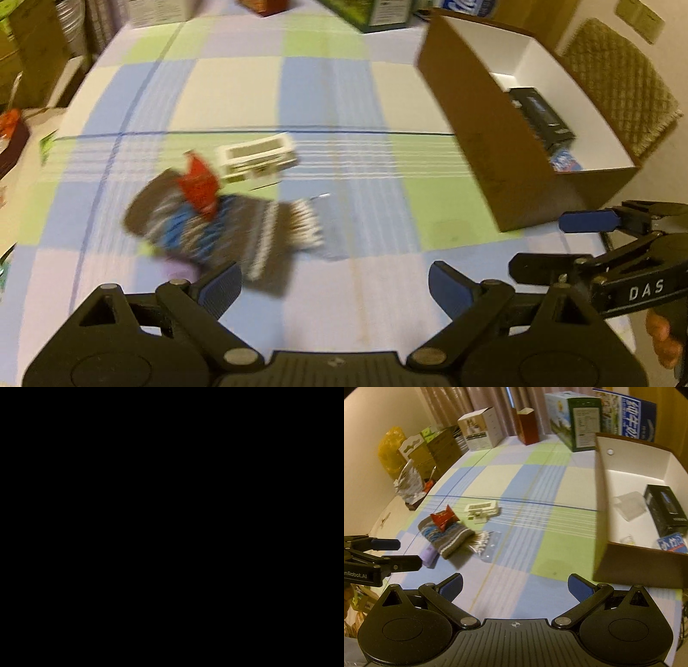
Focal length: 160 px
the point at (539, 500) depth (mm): 381
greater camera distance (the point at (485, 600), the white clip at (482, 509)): white clip at (482, 509)
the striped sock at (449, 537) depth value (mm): 317
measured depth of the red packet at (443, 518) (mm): 333
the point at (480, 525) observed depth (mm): 383
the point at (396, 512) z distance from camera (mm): 1157
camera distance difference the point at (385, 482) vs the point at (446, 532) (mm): 901
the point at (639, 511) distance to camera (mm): 285
